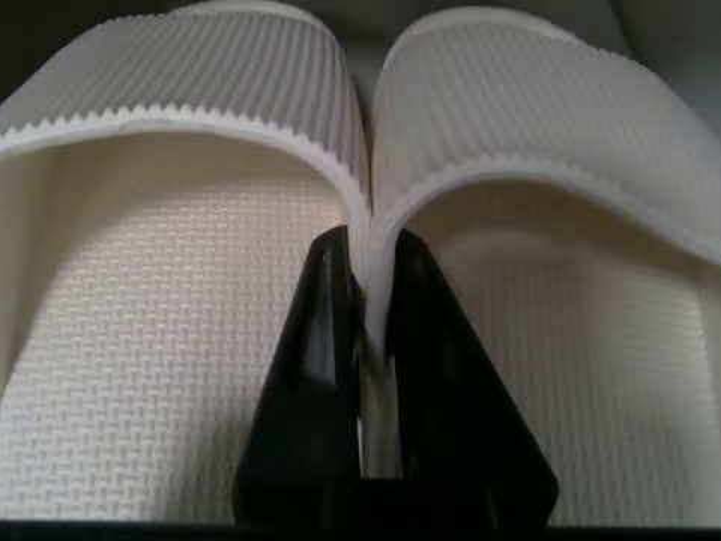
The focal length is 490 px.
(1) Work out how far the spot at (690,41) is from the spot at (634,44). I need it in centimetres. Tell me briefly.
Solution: Looks like 5.0 cm.
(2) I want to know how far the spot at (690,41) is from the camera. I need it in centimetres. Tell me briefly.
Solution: Approximately 28.8 cm.
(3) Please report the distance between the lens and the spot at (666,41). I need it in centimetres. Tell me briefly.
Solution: About 30.5 cm.
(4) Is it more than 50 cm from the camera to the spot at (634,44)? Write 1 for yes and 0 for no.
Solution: 0
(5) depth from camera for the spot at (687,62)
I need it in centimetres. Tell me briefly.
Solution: 29.0 cm from the camera.
